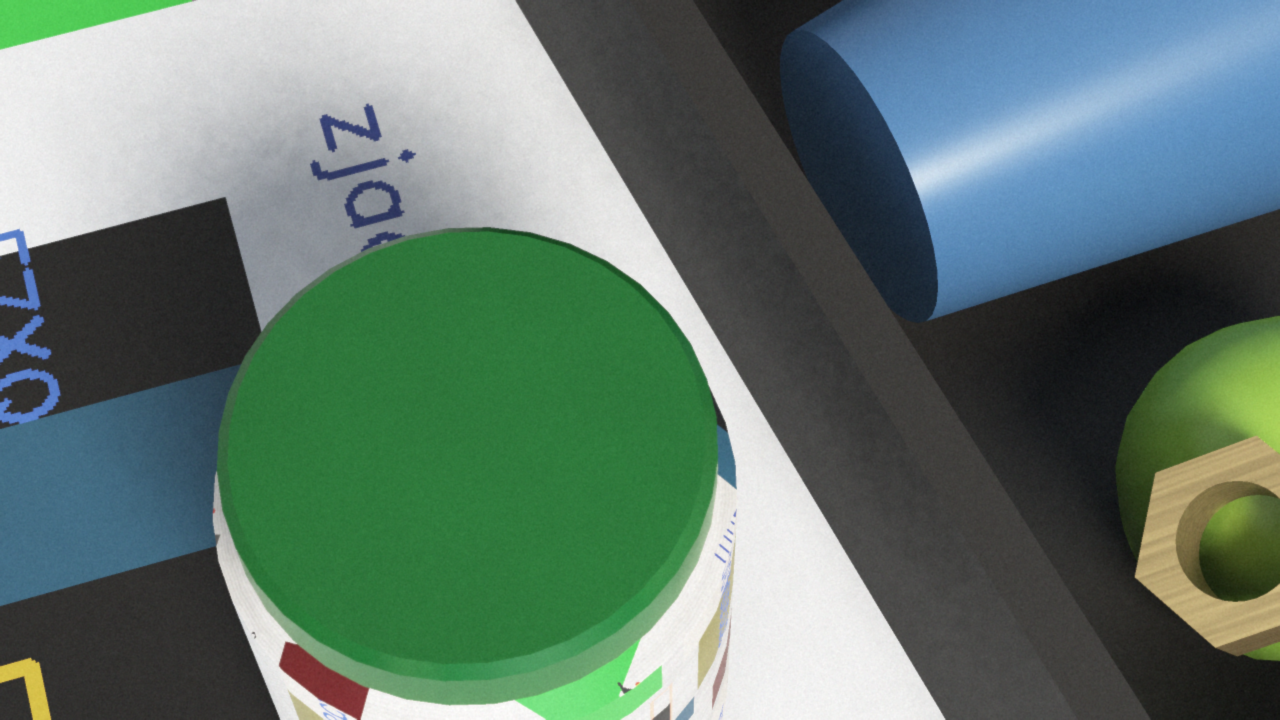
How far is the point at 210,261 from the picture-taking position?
556mm

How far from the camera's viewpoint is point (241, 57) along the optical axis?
57.9cm

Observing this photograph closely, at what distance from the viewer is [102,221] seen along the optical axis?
0.561 metres

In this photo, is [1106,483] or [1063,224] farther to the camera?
[1106,483]

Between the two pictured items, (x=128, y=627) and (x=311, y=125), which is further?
(x=311, y=125)

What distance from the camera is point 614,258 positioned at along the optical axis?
55.5 cm

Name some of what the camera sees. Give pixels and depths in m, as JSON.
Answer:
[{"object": "jar", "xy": [479, 492], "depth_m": 0.404}]

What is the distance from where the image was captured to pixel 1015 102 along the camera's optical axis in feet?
1.572

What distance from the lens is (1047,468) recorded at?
0.528 m

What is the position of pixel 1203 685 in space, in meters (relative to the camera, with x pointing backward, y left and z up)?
(-0.506, -0.110, -0.064)

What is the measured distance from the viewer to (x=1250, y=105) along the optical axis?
0.487 m

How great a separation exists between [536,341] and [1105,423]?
0.163 m

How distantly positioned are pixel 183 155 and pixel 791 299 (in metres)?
0.159

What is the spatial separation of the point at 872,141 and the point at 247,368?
0.451 ft

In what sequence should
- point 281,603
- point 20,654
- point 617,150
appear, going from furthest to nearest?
point 617,150 > point 20,654 > point 281,603

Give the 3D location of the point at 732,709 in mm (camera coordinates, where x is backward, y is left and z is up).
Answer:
(-508, -18, -69)

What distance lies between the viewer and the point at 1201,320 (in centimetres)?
54.3

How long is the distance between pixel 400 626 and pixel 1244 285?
0.759ft
